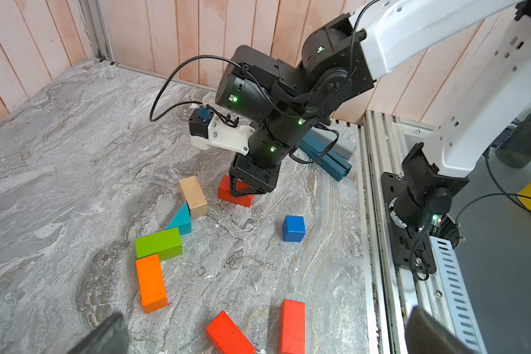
**Could you tell me the side and height adjustment to line the gripper up with the red wooden brick @ column 227, row 339? Reply in plain English.**
Move the gripper 46 millimeters left and 240 millimeters down.

**what's the forward distance to the green block from the fingertips along the gripper's pointing direction
Reply in plain English.**
241 millimeters along the approach axis.

**how far r the fingers from the orange brick @ column 149, row 267
Reply in plain English.**
Estimated at 328 millimeters.

**Give me the side offset to the blue cube @ column 294, row 231, measured from the fingertips. Reply in plain English.**
44 millimeters right, approximately.

